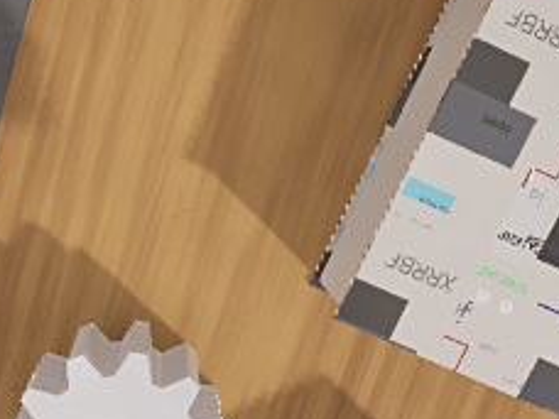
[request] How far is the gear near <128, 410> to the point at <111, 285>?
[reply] approx. 1.2 inches
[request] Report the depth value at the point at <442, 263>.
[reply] approx. 5.6 inches
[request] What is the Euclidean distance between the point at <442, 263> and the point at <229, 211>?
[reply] approx. 1.9 inches
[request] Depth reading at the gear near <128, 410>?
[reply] approx. 5.6 inches
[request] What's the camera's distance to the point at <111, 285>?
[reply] approx. 6.2 inches
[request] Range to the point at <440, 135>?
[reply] approx. 5.4 inches
